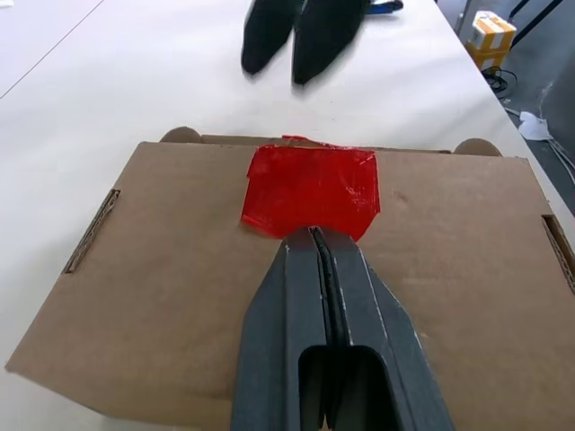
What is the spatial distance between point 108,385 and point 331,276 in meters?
0.061

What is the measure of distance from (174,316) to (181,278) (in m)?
0.011

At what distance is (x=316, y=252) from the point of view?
3.09 inches

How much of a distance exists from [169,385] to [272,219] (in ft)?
0.173

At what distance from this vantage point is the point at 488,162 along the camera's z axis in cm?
12.7

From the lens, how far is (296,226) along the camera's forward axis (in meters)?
0.107

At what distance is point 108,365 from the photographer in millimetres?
87

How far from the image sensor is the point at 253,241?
0.109 meters

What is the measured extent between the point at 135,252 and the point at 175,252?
0.044ft

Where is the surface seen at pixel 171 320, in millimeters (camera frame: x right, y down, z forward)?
(-30, 27, 93)

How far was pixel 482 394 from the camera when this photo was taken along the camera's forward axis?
8.1 centimetres

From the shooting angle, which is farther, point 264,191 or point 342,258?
point 264,191

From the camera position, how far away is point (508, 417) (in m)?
0.080

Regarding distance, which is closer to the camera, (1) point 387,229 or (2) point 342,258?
(2) point 342,258

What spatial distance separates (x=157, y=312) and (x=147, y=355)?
11mm

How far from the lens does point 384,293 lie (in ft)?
0.217

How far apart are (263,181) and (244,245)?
0.074ft

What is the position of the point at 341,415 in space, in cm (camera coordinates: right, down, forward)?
(1.0, 3.5, 6.2)

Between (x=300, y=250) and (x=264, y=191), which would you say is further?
(x=264, y=191)

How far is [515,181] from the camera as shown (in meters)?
0.122

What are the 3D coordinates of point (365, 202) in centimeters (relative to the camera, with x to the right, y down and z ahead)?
(2.4, -0.4, 11.0)
